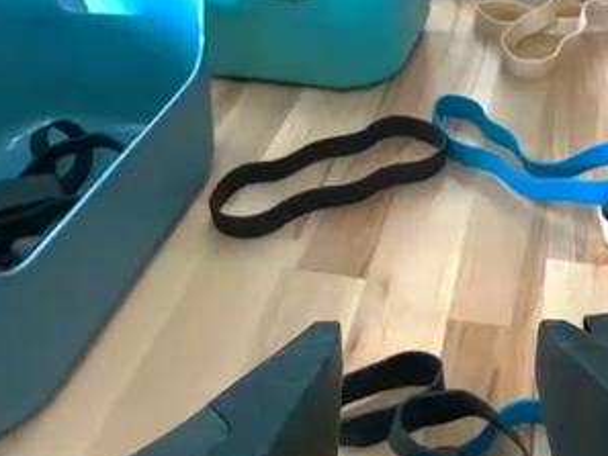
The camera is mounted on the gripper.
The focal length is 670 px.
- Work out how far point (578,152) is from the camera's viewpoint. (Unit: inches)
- 15.4 inches.
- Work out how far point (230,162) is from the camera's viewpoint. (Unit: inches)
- 16.9 inches.
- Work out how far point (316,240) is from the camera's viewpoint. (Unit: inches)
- 14.2 inches.
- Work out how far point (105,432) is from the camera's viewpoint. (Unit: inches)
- 11.3 inches.
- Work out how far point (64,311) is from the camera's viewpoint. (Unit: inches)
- 11.5 inches.
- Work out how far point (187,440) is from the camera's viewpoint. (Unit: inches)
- 2.6 inches.
